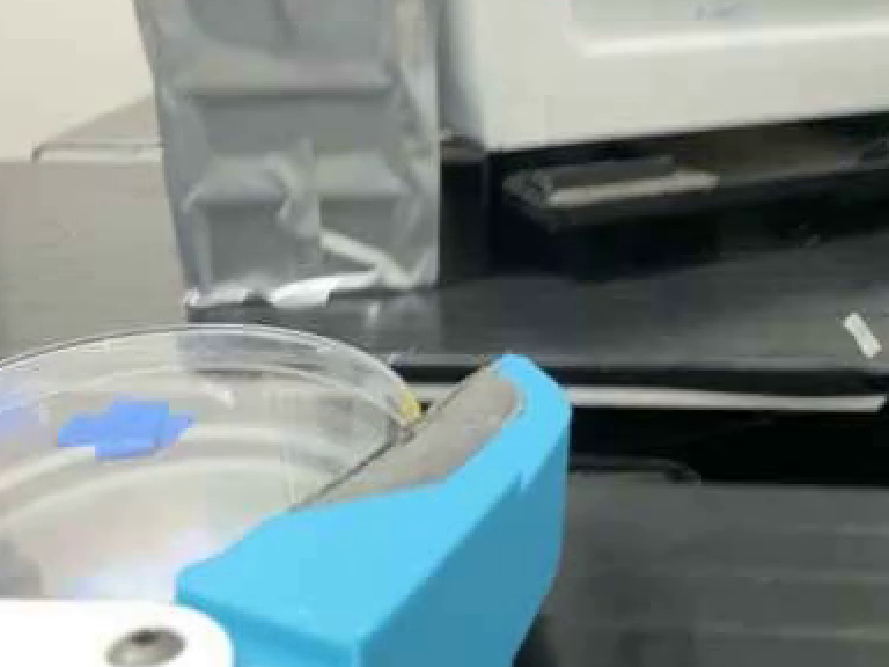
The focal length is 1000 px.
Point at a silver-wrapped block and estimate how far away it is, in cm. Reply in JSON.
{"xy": [295, 128], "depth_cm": 32.6}
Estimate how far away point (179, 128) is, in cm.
32.3
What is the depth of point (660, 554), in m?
0.19
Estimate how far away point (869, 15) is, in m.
0.48
